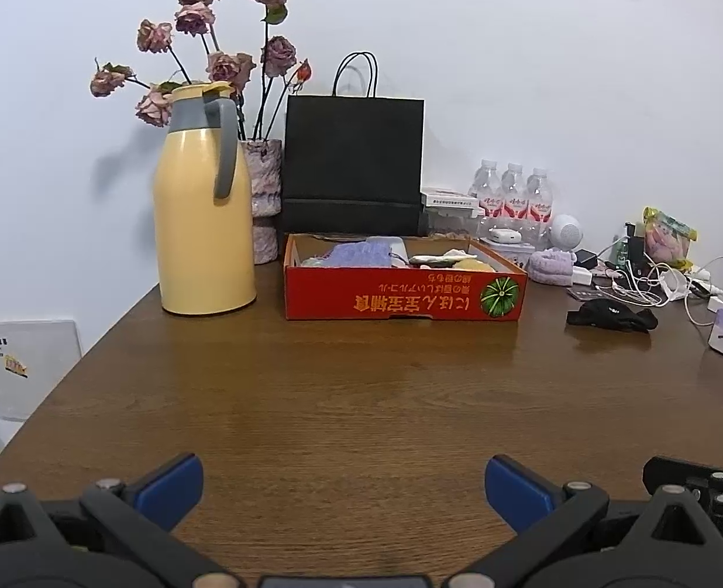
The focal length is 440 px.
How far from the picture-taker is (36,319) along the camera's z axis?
0.909 meters

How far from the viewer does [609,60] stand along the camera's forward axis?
816mm

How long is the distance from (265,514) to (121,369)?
0.865ft

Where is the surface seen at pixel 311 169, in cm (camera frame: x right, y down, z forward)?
(-8.9, -22.9, 77.2)

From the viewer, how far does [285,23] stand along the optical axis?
2.513ft

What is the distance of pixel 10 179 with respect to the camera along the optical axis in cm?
79.6

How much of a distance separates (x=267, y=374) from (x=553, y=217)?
2.573ft

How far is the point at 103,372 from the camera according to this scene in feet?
1.313

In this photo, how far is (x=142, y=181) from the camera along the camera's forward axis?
0.844 m

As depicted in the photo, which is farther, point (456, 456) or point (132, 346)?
point (132, 346)

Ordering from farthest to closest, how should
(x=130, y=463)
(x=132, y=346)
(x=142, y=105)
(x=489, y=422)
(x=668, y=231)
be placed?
(x=668, y=231)
(x=142, y=105)
(x=132, y=346)
(x=489, y=422)
(x=130, y=463)

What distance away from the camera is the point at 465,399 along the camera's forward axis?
386 mm

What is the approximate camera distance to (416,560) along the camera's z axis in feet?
0.706

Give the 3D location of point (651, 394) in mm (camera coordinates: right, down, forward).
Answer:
(333, 102, 409)

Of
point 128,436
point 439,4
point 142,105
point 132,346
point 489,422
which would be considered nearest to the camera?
point 128,436

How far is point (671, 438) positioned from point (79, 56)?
4.045 ft

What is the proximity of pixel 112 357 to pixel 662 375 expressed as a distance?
26.36 inches

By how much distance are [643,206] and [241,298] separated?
978 millimetres

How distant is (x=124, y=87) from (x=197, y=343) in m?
0.679

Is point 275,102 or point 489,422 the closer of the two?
point 489,422

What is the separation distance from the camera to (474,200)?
76.1 cm

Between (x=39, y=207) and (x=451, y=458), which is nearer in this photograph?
(x=451, y=458)

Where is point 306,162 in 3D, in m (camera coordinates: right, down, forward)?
(-0.097, -0.241, 0.768)
